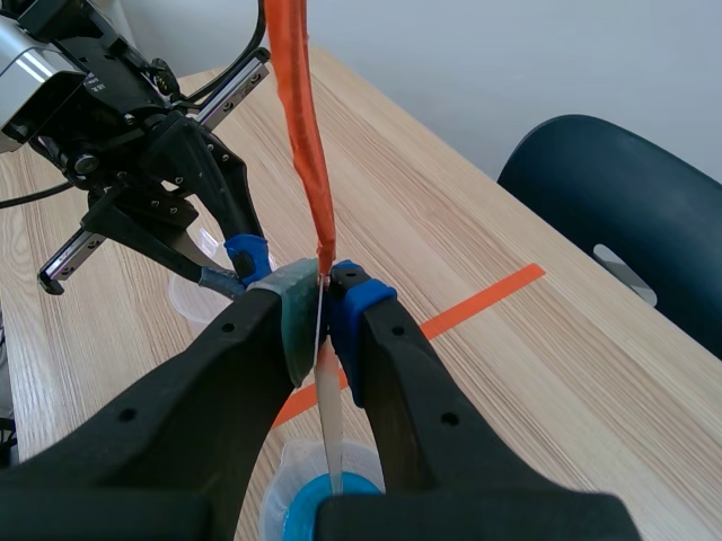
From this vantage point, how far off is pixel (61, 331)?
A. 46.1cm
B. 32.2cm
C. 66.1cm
A

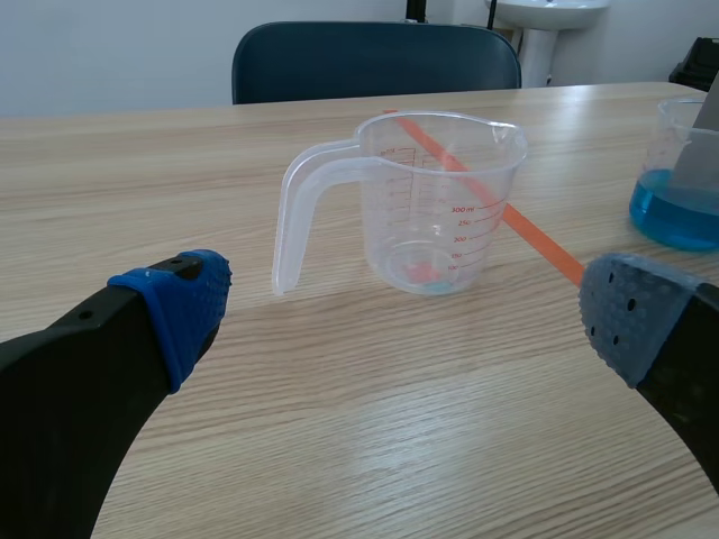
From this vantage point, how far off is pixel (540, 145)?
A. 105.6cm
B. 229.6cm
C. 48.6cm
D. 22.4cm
C

